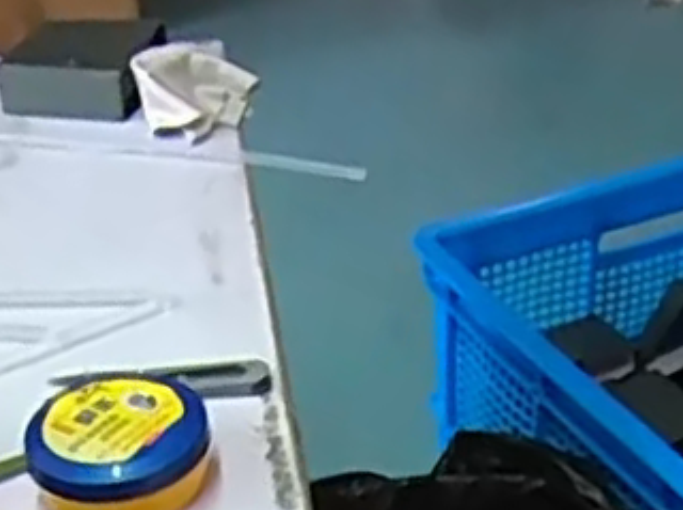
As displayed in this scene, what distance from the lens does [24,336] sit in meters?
0.63

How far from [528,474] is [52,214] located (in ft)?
1.40

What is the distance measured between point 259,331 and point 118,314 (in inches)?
2.84

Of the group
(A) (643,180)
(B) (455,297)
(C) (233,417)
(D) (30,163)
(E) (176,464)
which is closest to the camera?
(E) (176,464)

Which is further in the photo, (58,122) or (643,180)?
(643,180)

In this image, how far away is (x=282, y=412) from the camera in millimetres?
565

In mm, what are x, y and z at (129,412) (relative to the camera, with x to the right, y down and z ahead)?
(-87, 66, 522)

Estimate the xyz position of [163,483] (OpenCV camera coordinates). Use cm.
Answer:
(-7.1, 9.2, 50.5)

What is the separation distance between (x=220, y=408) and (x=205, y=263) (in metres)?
0.14

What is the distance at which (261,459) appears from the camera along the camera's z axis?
1.777 ft

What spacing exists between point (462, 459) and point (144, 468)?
50.4cm

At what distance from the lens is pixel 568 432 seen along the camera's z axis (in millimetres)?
995

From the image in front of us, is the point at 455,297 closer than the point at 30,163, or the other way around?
the point at 30,163

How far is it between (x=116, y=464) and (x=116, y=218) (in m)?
0.26

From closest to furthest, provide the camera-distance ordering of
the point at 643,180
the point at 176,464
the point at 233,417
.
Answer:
the point at 176,464
the point at 233,417
the point at 643,180

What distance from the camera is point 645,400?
1.17 meters

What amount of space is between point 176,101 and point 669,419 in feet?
1.88

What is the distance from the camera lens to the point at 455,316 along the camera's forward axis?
1.13 m

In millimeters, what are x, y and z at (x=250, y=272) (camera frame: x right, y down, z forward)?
(-48, 10, 677)

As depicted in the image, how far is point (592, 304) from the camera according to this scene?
4.158ft

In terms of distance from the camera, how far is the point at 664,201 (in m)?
1.25

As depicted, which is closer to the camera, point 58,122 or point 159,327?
point 159,327

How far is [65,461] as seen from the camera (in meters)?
0.50
